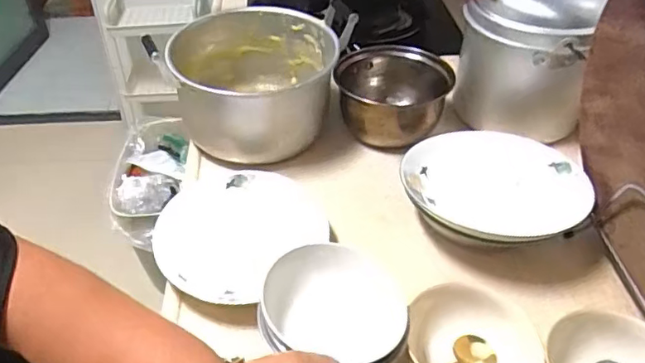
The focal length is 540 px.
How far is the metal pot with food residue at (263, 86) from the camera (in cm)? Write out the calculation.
Edge pixels: (164, 57), (339, 57)
True size ≈ 25.5 cm
Apparent size = 339 − 164 = 175 px
Depth = focal length × true size ÷ apparent size = 540 × 25.5 ÷ 175 = 78.7 cm
